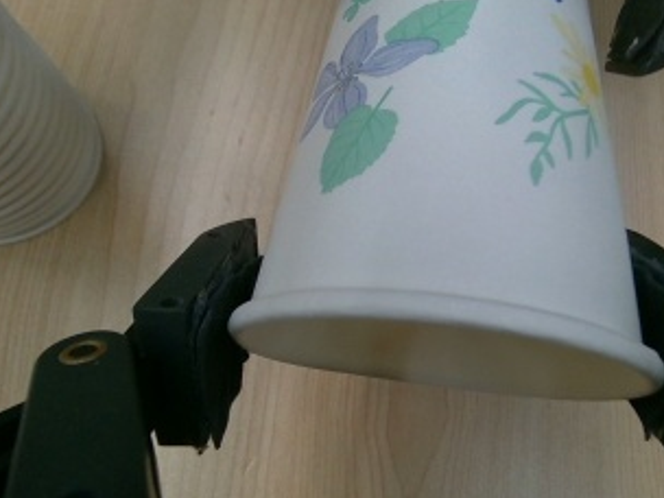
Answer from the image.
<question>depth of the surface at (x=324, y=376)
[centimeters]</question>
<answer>17.6 centimeters</answer>
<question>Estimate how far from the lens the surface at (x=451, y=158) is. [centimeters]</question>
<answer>5.7 centimeters</answer>
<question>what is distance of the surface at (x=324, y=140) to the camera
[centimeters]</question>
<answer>6.8 centimeters</answer>
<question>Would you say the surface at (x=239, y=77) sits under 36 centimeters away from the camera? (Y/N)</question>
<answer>Y</answer>
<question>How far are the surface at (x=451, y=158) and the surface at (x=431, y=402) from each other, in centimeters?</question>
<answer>13.8 centimeters</answer>
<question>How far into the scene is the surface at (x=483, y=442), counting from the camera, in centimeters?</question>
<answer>17.2 centimeters</answer>
